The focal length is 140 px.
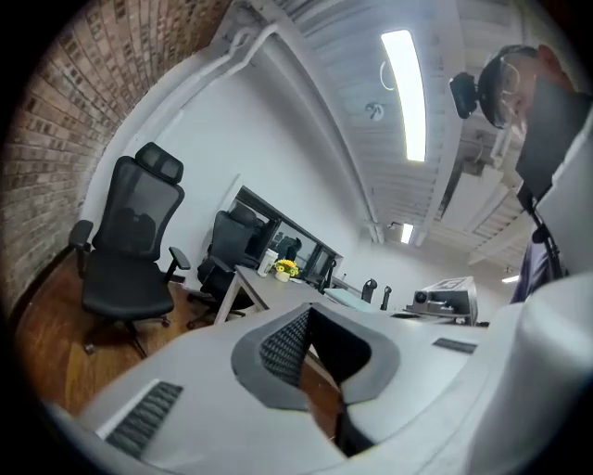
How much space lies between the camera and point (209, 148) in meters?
1.09

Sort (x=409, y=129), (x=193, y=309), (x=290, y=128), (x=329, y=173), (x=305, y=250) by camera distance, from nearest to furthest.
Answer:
(x=409, y=129) → (x=193, y=309) → (x=290, y=128) → (x=329, y=173) → (x=305, y=250)

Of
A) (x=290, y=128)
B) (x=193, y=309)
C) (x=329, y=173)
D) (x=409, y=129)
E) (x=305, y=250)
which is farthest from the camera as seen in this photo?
(x=305, y=250)

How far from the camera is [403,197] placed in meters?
2.59

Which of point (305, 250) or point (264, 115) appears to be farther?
point (305, 250)

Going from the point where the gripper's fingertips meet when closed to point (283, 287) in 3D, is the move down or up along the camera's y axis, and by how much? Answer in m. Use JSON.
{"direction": "down", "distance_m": 0.345}

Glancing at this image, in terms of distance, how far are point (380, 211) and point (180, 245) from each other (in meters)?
4.30

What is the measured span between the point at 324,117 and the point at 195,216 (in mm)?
1764

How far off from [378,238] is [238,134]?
4.34m

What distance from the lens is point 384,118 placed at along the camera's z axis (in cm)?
135.1

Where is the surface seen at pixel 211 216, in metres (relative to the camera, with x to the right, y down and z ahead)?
(-1.029, -0.165, 1.323)

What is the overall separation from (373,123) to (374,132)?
0.14 meters

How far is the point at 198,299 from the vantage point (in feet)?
3.65

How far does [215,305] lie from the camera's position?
1131 mm

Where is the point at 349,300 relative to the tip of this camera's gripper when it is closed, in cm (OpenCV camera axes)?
(51.5, 79.2, 147.8)

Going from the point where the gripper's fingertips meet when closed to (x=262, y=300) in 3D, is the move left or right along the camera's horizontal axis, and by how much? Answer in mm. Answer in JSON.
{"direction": "left", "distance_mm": 224}

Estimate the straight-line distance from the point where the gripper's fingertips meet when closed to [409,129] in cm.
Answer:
150.9

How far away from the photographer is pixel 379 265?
4062 mm

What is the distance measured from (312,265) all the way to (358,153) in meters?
2.71

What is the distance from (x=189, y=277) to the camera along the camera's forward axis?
50.31 inches

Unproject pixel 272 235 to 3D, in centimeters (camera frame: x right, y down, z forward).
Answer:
(-57.9, 5.4, 229.6)

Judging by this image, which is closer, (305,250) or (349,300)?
(349,300)

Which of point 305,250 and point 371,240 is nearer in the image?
point 305,250

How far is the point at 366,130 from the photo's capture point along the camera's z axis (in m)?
1.69

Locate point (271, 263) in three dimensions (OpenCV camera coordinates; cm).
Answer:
(-24.2, 21.9, 92.2)

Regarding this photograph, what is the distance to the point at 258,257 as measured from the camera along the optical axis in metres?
2.22

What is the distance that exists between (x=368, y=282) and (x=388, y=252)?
238.0 cm
